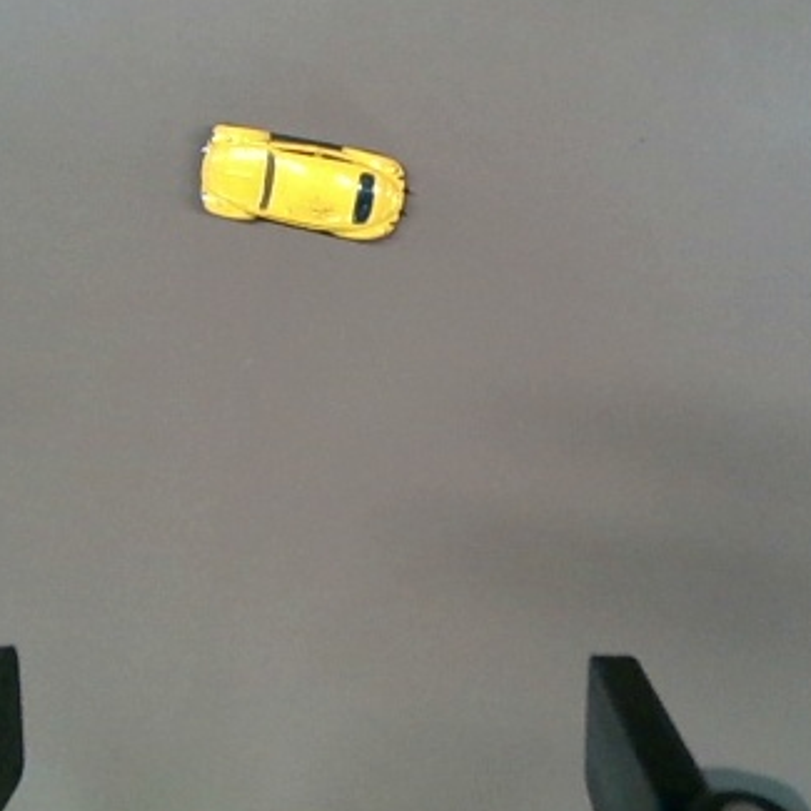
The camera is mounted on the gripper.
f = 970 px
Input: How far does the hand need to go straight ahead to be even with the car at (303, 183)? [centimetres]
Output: About 33.7cm
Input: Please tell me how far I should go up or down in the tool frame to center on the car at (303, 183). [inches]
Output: Up: 3.6in
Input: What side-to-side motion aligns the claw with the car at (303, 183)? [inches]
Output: Left: 0.9in
